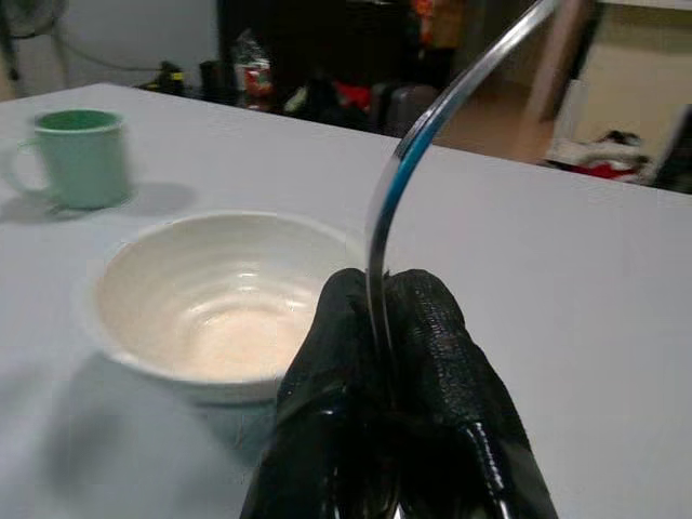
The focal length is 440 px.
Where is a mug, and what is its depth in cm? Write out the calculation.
Pixel: (80, 145)
Endpoints: (67, 110), (67, 208)
Size in the image = 208 − 110 = 98 px
Real size ≈ 9.7 cm
Depth = focal length × real size / size in the image = 440 × 9.7 / 98 = 43.6 cm
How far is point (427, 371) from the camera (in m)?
0.065
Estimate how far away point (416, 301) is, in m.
0.077
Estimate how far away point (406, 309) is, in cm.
7.7
